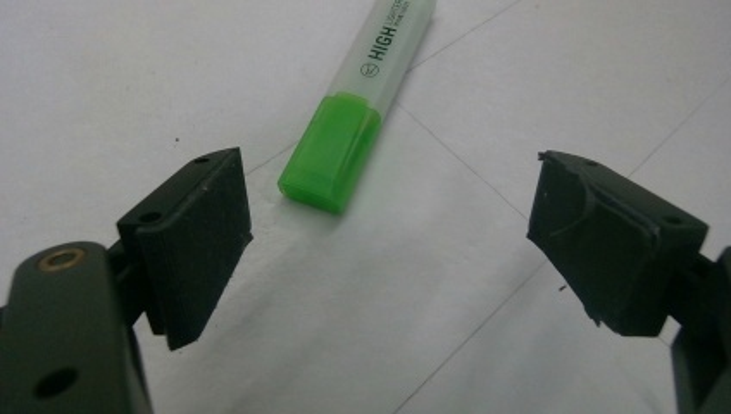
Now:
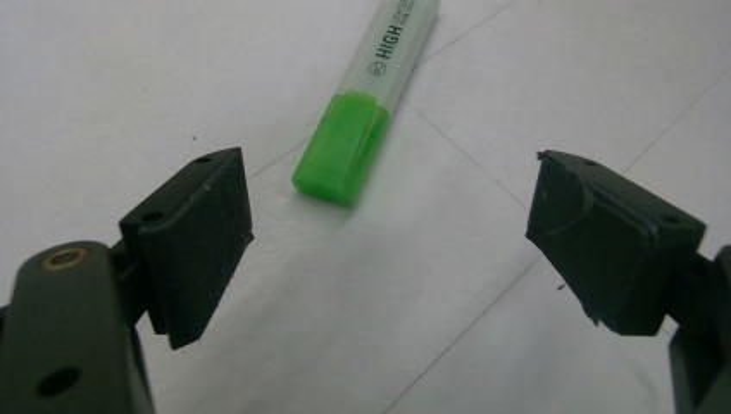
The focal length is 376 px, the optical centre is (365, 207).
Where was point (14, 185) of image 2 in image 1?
out of view
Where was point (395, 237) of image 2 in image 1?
[386, 245]
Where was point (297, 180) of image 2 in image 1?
[283, 185]
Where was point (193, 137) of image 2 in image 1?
[176, 138]
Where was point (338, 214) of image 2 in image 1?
[326, 221]
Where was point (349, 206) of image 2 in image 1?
[337, 212]
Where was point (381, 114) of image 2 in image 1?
[373, 117]
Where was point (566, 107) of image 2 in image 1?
[565, 113]
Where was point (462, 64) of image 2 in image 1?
[458, 68]
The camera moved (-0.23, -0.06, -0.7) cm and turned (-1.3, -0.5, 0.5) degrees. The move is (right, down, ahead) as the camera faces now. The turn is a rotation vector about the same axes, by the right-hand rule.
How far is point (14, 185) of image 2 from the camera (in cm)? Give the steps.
In image 1: out of view, so can't triangulate
Depth: about 14.2 cm
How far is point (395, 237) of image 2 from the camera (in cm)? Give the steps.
In image 1: (386, 245)
Lens distortion: small
Without the rotation = (386, 245) rotated by (1.3, 0.5, -0.5) degrees = (390, 236)
Parallax in x = 390 - 395 = -5 px, too small to triangulate
Depth: about 13.4 cm
